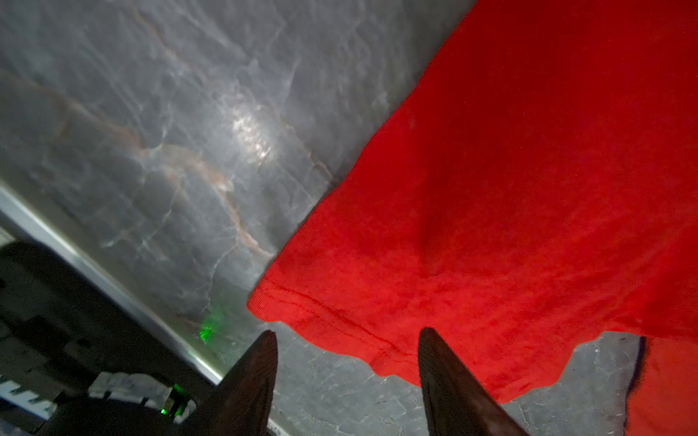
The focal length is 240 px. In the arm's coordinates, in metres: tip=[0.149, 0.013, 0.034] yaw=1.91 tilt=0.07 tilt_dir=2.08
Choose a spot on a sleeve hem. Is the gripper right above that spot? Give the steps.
Sleeve hem: pixel (340, 331)
Where the gripper would land: (342, 290)
Gap right in the picture: about -0.002 m
Gap up in the picture: about -0.029 m
Picture right, in the arm's axes = (cos(yaw), sin(yaw)) = (cos(1.91), sin(1.91)) = (-0.333, 0.943)
Picture up, in the arm's axes = (-sin(yaw), cos(yaw)) = (-0.943, -0.333)
Move = gap right * picture right + gap up * picture up = -0.002 * (-0.333, 0.943) + (-0.029) * (-0.943, -0.333) = (0.028, 0.008) m
Goal = tip + move = (0.149, 0.013) + (0.028, 0.008) = (0.177, 0.021) m
Distance to move = sqrt(0.028^2 + 0.008^2) = 0.029 m
Lined up (within 0.02 m)? 0.029 >= 0.02, so no
